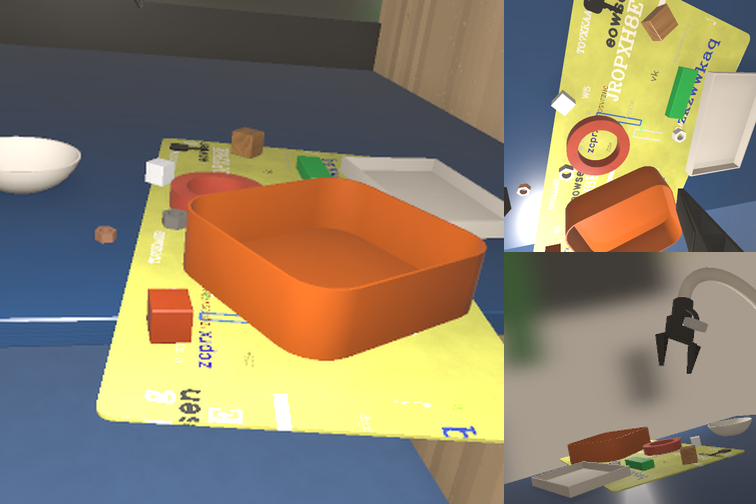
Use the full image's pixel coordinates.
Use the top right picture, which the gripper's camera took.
estimated depth of the block seen at [659, 22] (cm):
27.0
depth of the cube seen at [563, 103] (cm):
28.3
closest between the key seen at [599, 6] and the spot at pixel [712, 33]:
key seen at [599, 6]
proximity winner the spot at pixel [667, 220] vs the nut seen at [566, 176]:
nut seen at [566, 176]
d(the block seen at [659, 22], the key seen at [599, 6]) (cm):
8.9
farther from viewpoint the spot at pixel [725, 0] vs the spot at pixel [732, 98]:
spot at pixel [732, 98]
